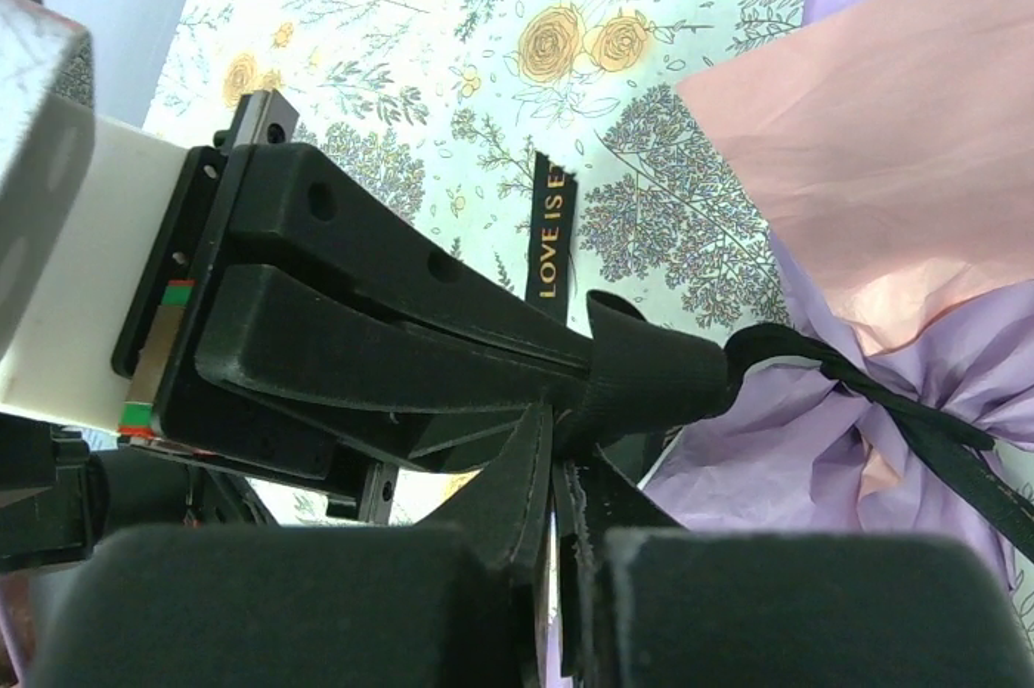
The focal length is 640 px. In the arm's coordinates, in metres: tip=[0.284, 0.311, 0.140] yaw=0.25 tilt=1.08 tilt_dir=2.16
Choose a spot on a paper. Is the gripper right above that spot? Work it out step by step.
Paper: at (950, 155)
Spot straight below the gripper: (734, 413)
Offset right in the image ≈ 0.082 m
Offset up in the image ≈ 0.051 m
Image right, in the arm's axes = (cos(yaw), sin(yaw)) = (cos(0.25), sin(0.25)) = (0.969, 0.247)
Image up, in the arm's axes = (-sin(yaw), cos(yaw)) = (-0.247, 0.969)
Move = offset right * image right + offset up * image up = 0.082 * (0.969, 0.247) + 0.051 * (-0.247, 0.969) = (0.067, 0.070) m
New position = tip + move = (0.284, 0.311) + (0.067, 0.070) = (0.351, 0.381) m
Distance to move = sqrt(0.067^2 + 0.070^2) = 0.097 m
Lined up (within 0.02 m)? 0.097 >= 0.02, so no
